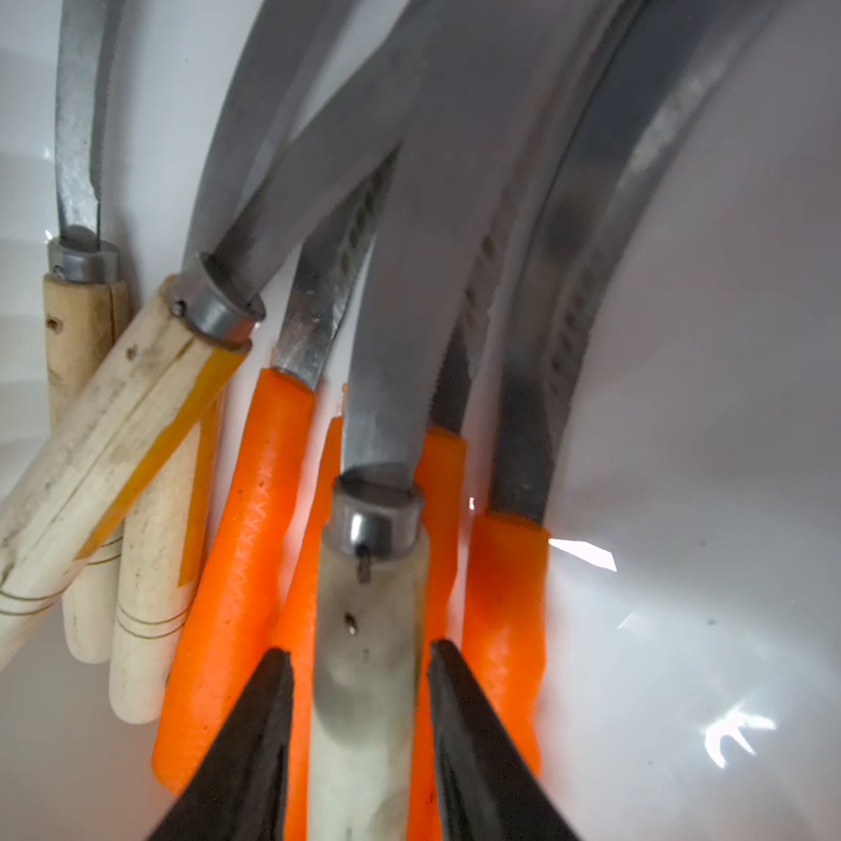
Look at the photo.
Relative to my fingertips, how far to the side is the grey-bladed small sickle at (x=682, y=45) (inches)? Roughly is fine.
2 inches right or so.

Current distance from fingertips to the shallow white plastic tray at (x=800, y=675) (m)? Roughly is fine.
The shallow white plastic tray at (x=800, y=675) is 0.08 meters away.

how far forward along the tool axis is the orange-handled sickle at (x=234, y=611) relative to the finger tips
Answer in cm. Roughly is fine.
The orange-handled sickle at (x=234, y=611) is 3 centimeters ahead.

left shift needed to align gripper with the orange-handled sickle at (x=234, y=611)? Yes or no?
yes

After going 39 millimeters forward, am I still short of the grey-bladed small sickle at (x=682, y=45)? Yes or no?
no

